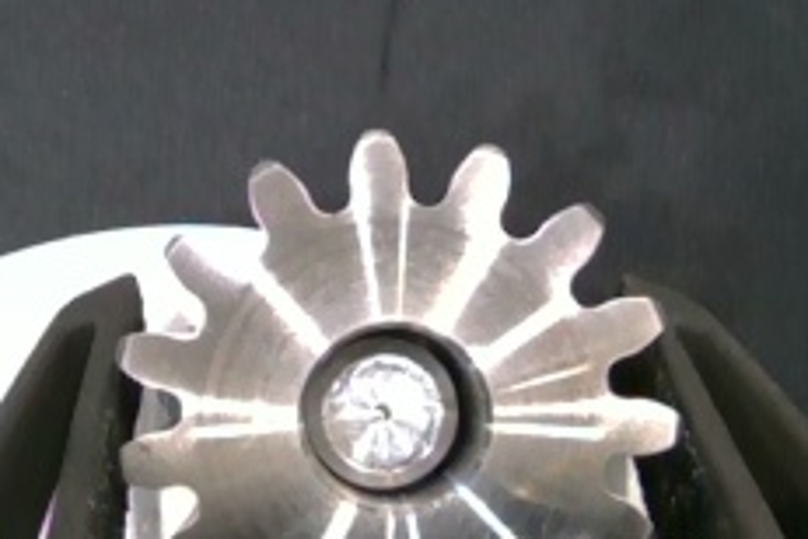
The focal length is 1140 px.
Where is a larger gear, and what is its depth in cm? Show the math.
Location: (407, 435)
Edges: (180, 413), (673, 413)
Span in the image = 673 - 180 = 493 px
Real span ~ 4.2 cm
Distance from the camera = focal length * real span / span in the image = 1140 * 4.2 / 493 = 9.7 cm
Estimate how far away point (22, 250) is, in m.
0.138
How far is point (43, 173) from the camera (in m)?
0.138
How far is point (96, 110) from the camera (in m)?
0.138
